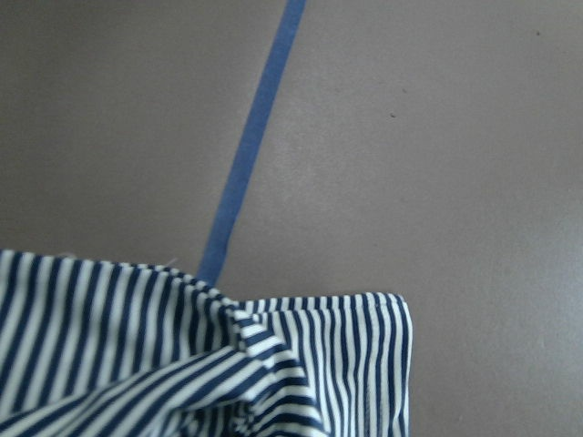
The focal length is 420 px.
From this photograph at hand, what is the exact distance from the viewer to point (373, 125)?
0.235 m

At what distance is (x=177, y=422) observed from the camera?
15.2cm

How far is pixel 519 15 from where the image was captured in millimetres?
327

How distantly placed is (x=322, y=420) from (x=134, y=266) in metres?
0.100

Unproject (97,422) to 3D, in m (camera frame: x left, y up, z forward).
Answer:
(0.065, -0.069, 0.140)

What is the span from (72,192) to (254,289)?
3.19 inches

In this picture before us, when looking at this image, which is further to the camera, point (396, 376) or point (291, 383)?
point (396, 376)

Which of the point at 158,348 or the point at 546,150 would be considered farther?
the point at 546,150

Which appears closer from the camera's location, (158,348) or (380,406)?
(158,348)

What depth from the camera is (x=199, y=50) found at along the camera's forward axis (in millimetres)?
200

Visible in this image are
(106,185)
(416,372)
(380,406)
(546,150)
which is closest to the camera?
(106,185)

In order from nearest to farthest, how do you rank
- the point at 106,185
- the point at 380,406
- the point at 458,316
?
1. the point at 106,185
2. the point at 380,406
3. the point at 458,316

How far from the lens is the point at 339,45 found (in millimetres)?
239

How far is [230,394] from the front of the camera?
0.517 feet

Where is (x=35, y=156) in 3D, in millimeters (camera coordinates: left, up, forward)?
(97, 23, 158)

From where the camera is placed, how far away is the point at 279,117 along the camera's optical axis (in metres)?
0.210

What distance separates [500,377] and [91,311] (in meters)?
0.210

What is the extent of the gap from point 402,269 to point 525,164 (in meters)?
0.137

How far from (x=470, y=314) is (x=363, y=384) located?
0.273 ft

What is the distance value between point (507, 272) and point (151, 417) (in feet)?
0.695

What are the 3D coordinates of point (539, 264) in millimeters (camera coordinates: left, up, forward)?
(-158, -30, 269)

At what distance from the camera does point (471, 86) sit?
0.281 meters

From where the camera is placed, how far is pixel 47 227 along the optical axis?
0.154m
